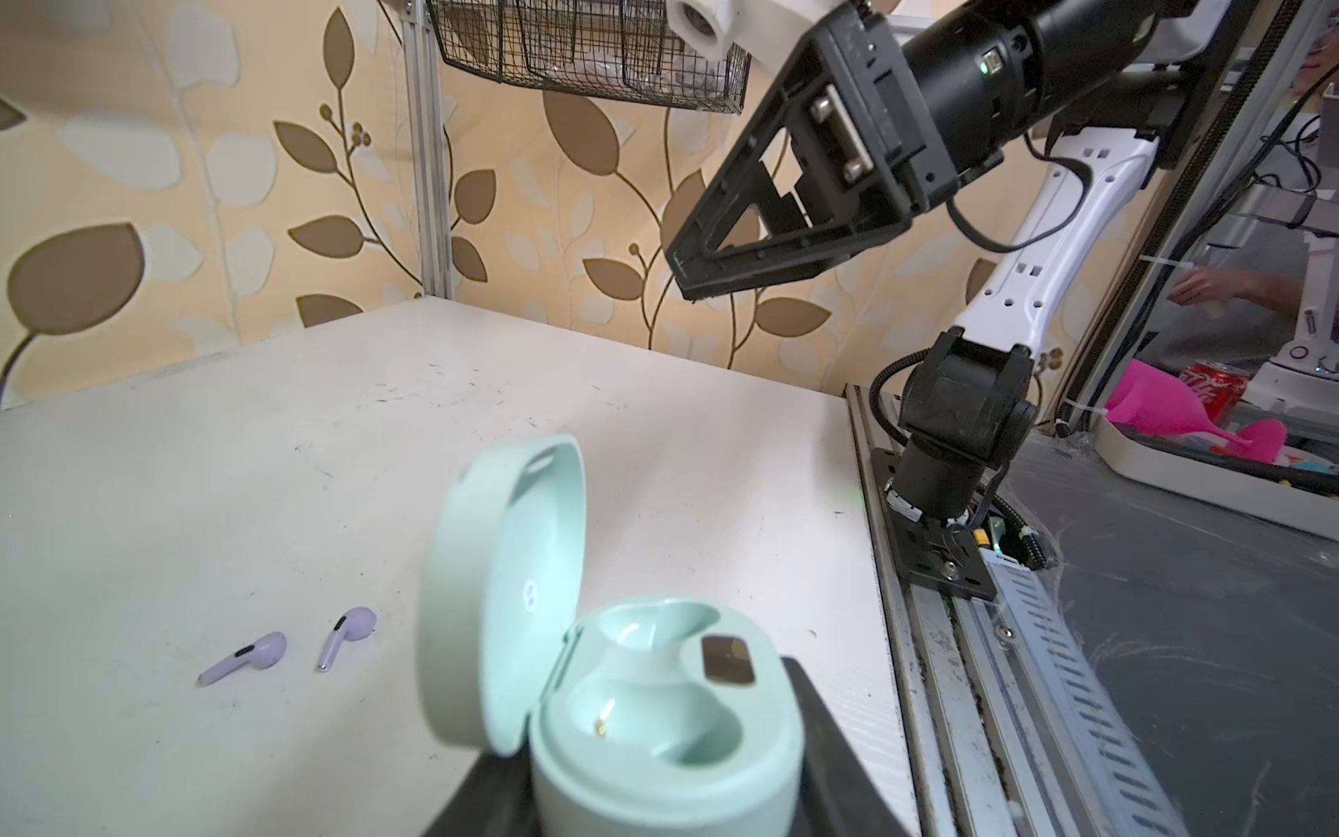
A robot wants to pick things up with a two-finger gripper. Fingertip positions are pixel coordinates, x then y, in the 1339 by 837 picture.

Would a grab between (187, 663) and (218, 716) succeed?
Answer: No

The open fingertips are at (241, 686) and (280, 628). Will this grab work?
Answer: Yes

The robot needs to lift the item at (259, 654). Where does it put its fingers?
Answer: [[244, 629], [253, 698]]

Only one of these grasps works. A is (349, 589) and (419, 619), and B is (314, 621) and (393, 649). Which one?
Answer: B

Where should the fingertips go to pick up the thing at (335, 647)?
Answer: [[324, 625], [368, 652]]

